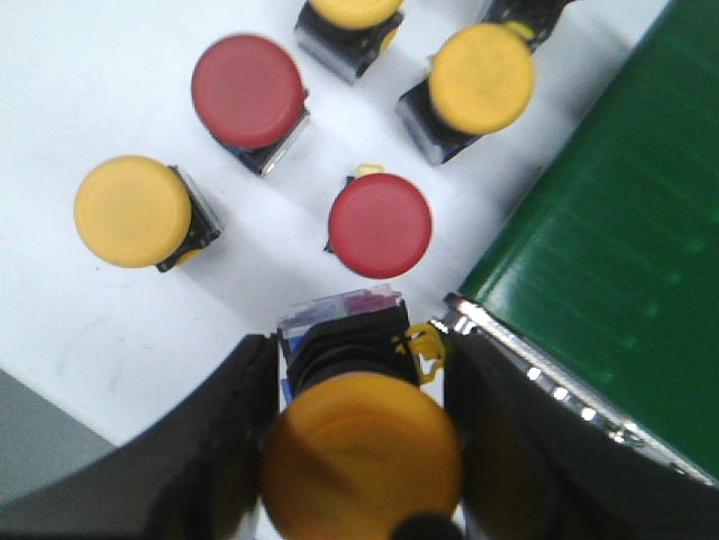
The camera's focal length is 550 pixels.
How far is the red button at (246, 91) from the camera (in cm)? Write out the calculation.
Real size ≈ 3.8 cm
Edges: (229, 38), (265, 145)
Size in the image = √((265 - 229)² + (145 - 38)²) = 113 px
Depth = focal length · real size / size in the image = 550 · 3.8 / 113 = 18.5 cm
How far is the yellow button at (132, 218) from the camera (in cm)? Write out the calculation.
Real size ≈ 3.8 cm
Edges: (132, 155), (132, 267)
Size in the image = 267 - 155 = 112 px
Depth = focal length · real size / size in the image = 550 · 3.8 / 112 = 18.7 cm
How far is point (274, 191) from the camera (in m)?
0.268
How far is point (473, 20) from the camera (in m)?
0.273
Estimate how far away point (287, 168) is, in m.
0.268
